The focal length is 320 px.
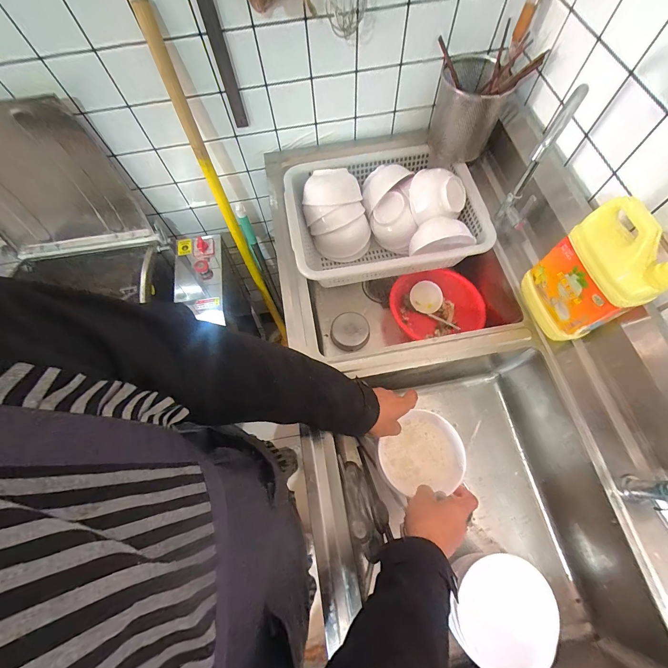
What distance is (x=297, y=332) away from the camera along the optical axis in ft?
2.09

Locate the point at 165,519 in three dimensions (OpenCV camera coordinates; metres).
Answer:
(-0.120, 0.132, 0.225)

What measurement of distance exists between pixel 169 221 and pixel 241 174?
0.973ft

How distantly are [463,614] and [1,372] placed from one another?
24.84 inches

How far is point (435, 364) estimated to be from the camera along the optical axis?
23.33 inches

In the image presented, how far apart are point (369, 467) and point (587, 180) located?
762mm

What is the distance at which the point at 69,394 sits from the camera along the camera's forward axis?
0.19m

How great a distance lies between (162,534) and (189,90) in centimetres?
81.2

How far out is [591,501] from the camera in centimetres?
60.5

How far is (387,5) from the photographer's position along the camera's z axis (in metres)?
0.64

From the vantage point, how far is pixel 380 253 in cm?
84.0

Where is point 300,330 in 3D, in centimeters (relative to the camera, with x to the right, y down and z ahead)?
(-6.7, -0.7, 64.2)

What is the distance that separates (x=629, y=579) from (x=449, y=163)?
3.262 ft

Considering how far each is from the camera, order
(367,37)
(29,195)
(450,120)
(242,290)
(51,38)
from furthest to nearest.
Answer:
(242,290)
(29,195)
(450,120)
(367,37)
(51,38)

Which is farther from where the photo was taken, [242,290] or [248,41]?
[242,290]

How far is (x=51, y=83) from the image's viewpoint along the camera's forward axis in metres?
0.61

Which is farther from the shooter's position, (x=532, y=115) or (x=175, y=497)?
(x=532, y=115)

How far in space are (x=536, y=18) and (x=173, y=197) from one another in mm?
974

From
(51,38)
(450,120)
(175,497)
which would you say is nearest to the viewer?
(175,497)

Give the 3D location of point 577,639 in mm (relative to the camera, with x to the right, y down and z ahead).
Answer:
(440, 551, 570)

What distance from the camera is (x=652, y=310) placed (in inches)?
20.81

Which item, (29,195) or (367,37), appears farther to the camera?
(29,195)

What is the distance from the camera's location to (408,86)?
0.76 meters
